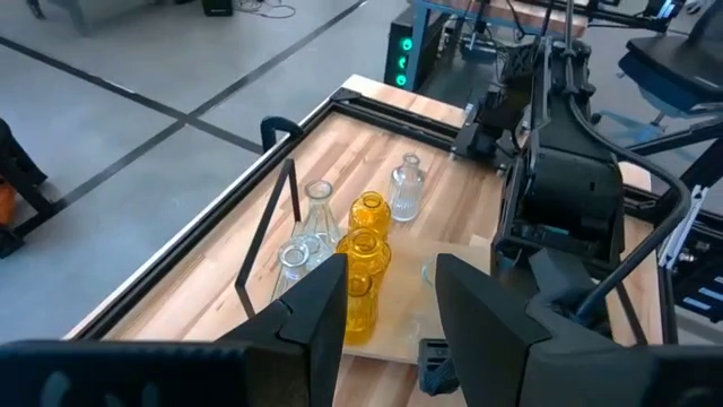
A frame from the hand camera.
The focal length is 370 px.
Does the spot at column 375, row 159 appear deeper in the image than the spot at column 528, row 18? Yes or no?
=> no
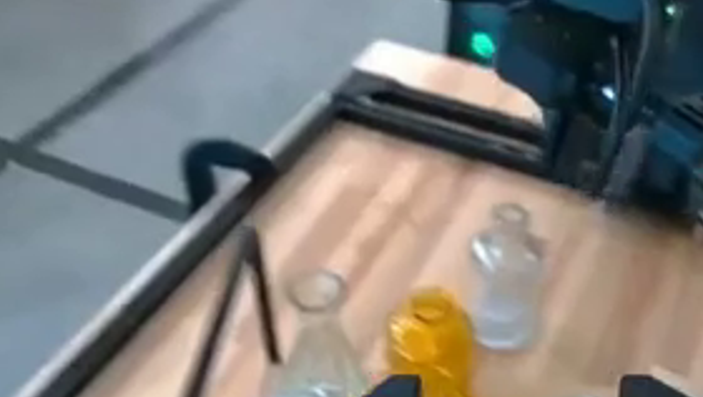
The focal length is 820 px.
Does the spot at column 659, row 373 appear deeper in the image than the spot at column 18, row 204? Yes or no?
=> no
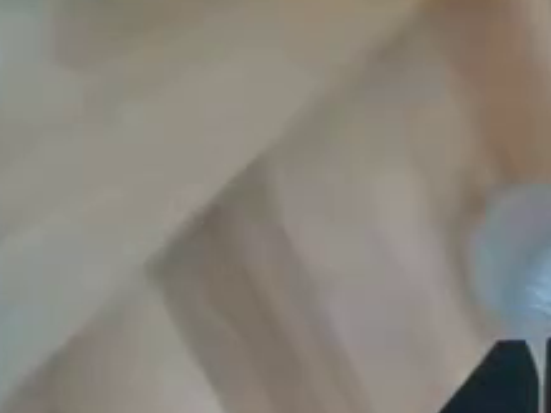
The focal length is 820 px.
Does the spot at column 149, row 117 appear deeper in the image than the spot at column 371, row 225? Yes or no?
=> no
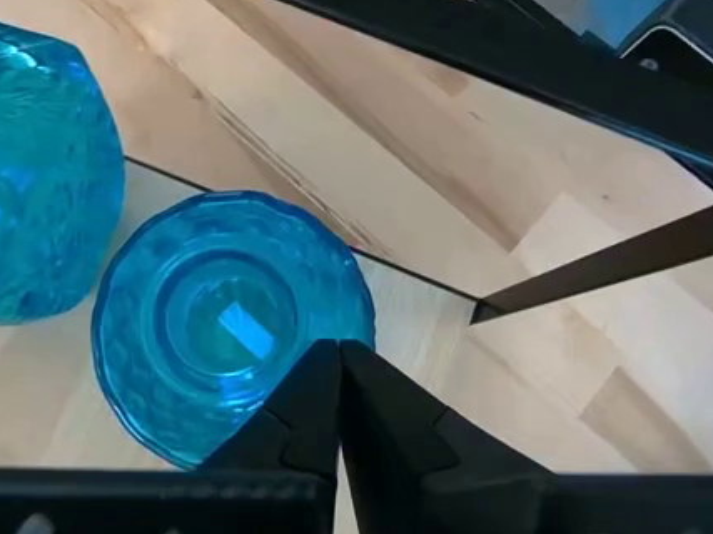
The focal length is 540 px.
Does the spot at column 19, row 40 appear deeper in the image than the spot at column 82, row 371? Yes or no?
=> no
